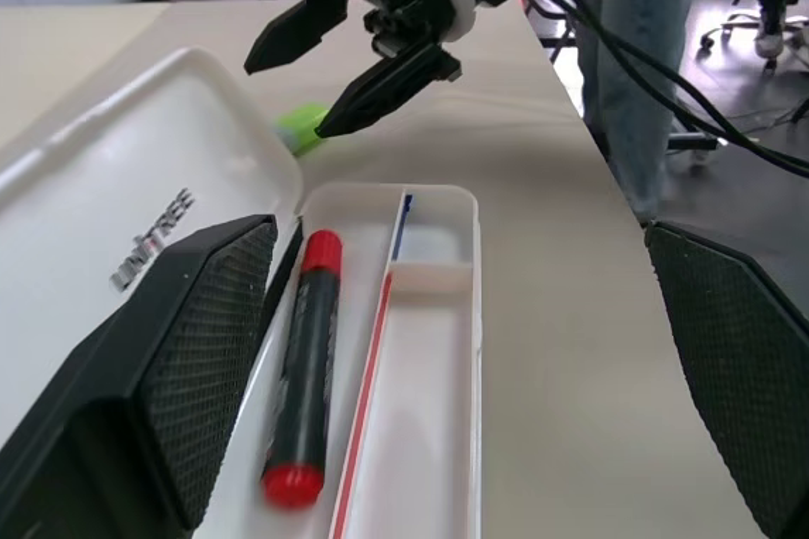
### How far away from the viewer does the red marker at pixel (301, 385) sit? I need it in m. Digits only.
0.181

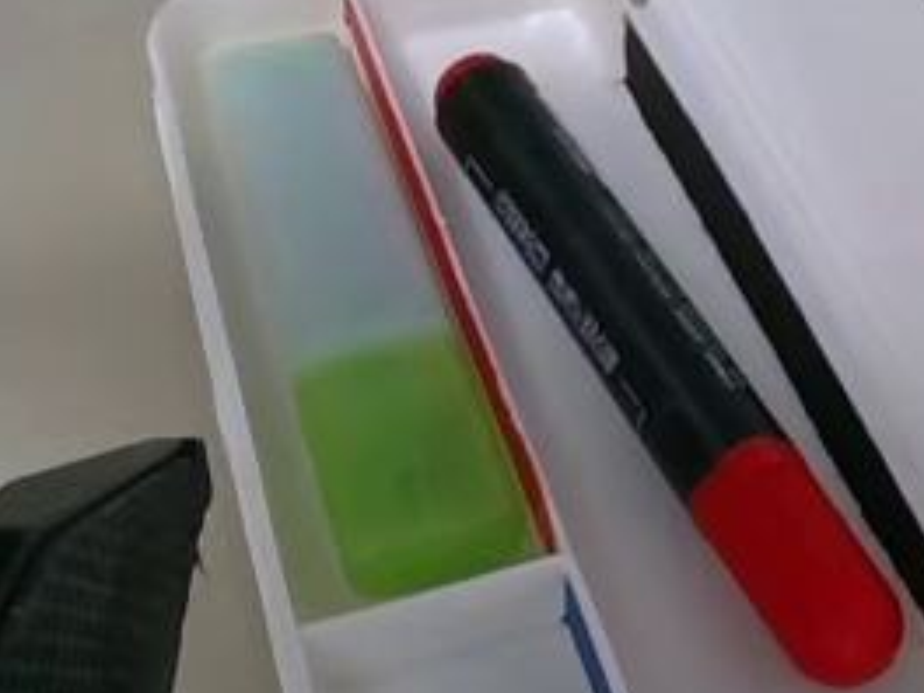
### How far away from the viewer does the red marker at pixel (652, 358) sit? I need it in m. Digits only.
0.207

